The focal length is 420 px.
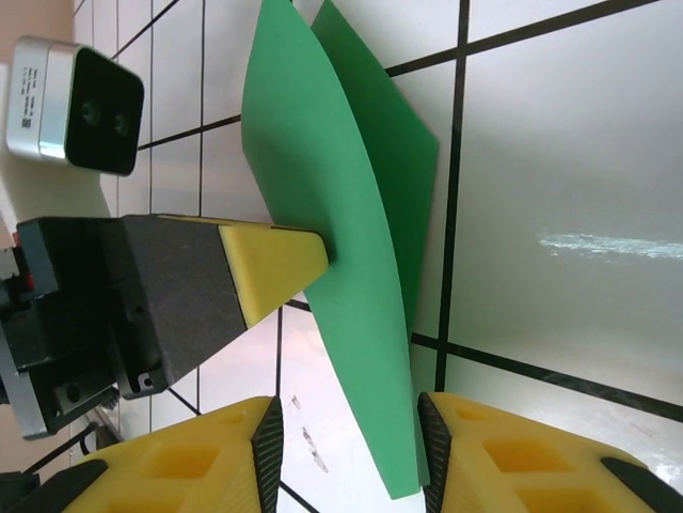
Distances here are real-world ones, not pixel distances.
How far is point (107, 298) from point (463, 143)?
133mm

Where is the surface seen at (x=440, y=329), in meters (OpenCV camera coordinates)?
(0.035, 0.024, 0.149)

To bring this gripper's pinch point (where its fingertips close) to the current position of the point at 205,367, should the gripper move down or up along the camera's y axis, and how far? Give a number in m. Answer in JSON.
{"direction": "down", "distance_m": 0.039}

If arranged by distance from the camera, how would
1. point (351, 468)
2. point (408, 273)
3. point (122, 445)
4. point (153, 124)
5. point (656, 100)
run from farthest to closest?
1. point (153, 124)
2. point (351, 468)
3. point (408, 273)
4. point (656, 100)
5. point (122, 445)

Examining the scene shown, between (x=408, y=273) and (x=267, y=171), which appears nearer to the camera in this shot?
(x=408, y=273)

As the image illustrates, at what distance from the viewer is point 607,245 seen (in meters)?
0.110

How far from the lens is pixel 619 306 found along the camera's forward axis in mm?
108

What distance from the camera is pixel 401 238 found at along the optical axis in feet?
0.521

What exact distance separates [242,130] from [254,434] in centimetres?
17.1

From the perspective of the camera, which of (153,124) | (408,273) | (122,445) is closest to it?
(122,445)

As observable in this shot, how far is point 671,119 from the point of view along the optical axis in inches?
3.91

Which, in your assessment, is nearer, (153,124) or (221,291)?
(221,291)

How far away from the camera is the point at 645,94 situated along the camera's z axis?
10.3cm

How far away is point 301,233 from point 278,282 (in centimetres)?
2.1

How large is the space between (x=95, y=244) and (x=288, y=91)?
3.70 inches

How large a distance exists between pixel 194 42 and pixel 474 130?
0.774ft

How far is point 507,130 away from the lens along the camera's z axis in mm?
129

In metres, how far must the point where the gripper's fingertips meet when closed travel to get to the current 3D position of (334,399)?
0.103

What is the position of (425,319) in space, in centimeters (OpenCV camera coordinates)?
(3.1, 2.1, 15.4)

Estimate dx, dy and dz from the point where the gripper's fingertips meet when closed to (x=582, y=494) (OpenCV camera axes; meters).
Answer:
(0.031, -0.002, -0.036)

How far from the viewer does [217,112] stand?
26.8 centimetres

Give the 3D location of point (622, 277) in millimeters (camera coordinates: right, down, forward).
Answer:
(73, 4, 108)

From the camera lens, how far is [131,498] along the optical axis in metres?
0.057

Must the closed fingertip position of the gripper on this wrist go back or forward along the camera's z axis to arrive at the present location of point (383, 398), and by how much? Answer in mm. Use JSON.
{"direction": "forward", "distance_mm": 60}

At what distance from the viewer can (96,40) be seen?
482 mm

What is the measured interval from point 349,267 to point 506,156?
0.065 m

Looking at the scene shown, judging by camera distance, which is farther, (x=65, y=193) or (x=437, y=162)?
(x=65, y=193)
